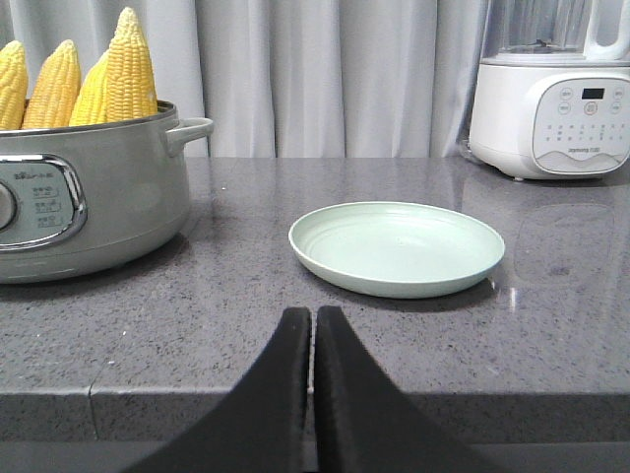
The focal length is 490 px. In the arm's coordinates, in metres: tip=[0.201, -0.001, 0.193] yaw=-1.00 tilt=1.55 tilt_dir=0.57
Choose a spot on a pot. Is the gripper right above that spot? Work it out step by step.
Pot: at (94, 196)
Spot straight below the gripper: below the image
Gap right in the image: about -0.173 m
Gap up in the image: about 0.274 m
Image right, in the arm's axes = (cos(yaw), sin(yaw)) = (cos(-1.00), sin(-1.00)) = (0.540, -0.841)
Image up, in the arm's axes = (-sin(yaw), cos(yaw)) = (0.841, 0.540)
Move = gap right * image right + gap up * image up = -0.173 * (0.540, -0.841) + 0.274 * (0.841, 0.540) = (0.137, 0.293) m
Goal = tip + move = (0.201, -0.001) + (0.137, 0.293) = (0.338, 0.292) m
Distance to move = sqrt(0.137^2 + 0.293^2) = 0.323 m
Lined up (within 0.02 m)? 0.323 >= 0.02, so no
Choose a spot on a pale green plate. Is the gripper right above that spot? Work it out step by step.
Pale green plate: at (404, 250)
Spot straight below the gripper: below the image
Gap right in the image: about 0.091 m
Gap up in the image: about 0.331 m
Image right, in the arm's axes = (cos(yaw), sin(yaw)) = (cos(-1.00), sin(-1.00)) = (0.540, -0.841)
Image up, in the arm's axes = (-sin(yaw), cos(yaw)) = (0.841, 0.540)
Move = gap right * image right + gap up * image up = 0.091 * (0.540, -0.841) + 0.331 * (0.841, 0.540) = (0.328, 0.102) m
Goal = tip + move = (0.201, -0.001) + (0.328, 0.102) = (0.529, 0.101) m
Distance to move = sqrt(0.328^2 + 0.102^2) = 0.343 m
Lined up (within 0.02 m)? 0.343 >= 0.02, so no
